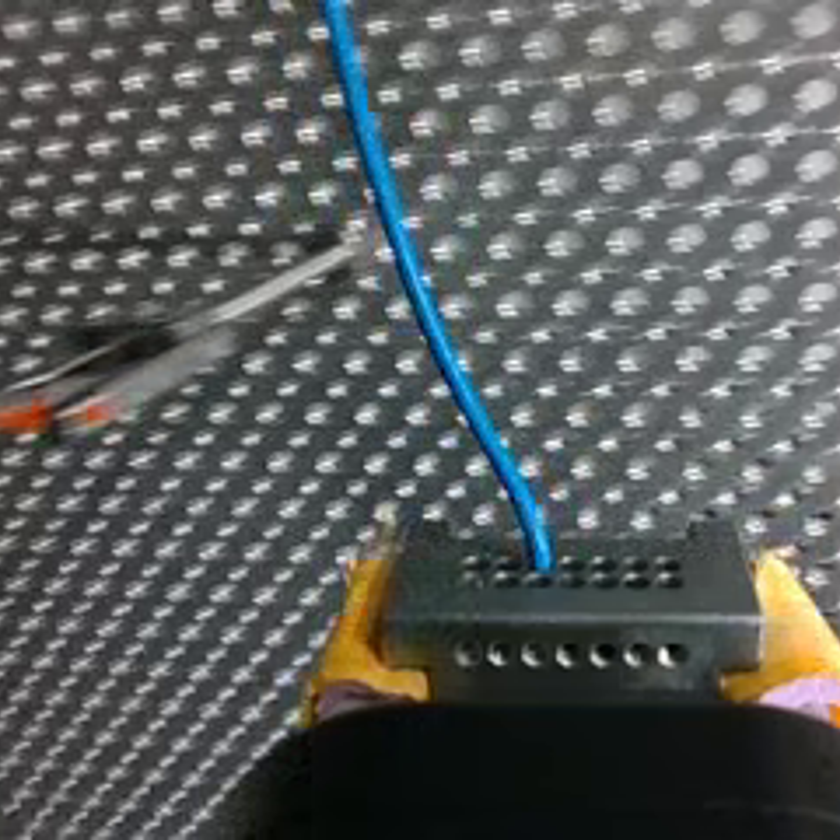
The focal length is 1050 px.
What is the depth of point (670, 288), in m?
0.342
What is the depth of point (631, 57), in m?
0.316
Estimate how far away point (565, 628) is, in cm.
11.9
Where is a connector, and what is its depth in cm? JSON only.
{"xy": [572, 621], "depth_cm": 11.9}
